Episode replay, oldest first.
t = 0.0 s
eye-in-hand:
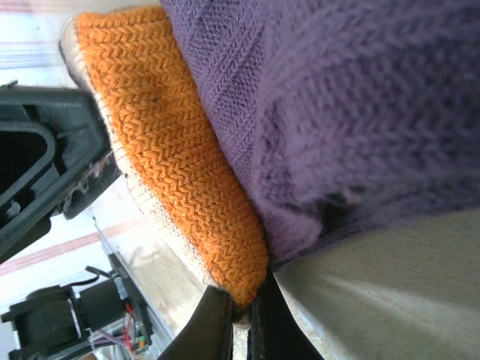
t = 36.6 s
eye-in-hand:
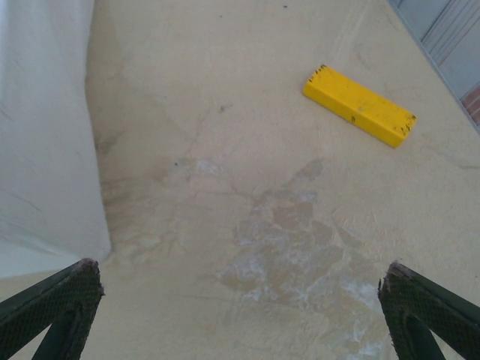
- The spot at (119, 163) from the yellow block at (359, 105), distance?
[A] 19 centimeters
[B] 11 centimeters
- A
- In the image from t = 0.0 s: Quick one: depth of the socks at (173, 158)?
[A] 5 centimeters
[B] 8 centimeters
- B
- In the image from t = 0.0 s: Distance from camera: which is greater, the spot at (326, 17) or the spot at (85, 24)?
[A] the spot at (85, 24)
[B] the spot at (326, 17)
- A
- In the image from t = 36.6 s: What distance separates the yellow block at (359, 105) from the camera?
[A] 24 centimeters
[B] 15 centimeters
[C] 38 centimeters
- A
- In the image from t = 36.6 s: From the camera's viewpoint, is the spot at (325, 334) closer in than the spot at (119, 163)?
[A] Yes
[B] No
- A
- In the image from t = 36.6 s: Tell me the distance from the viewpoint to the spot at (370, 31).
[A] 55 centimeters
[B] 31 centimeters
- B
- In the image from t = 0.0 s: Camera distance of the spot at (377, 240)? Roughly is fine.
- 6 centimeters
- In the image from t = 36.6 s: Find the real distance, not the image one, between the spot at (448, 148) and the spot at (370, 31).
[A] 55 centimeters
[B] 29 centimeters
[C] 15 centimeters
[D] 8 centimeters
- C
